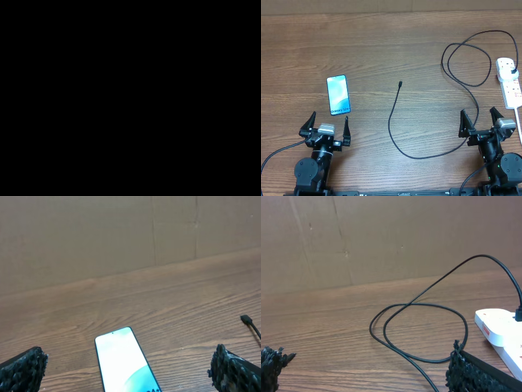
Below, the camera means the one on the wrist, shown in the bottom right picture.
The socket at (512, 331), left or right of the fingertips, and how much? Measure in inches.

Right by 8.4 inches.

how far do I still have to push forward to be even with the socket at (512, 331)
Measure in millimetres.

139 millimetres.

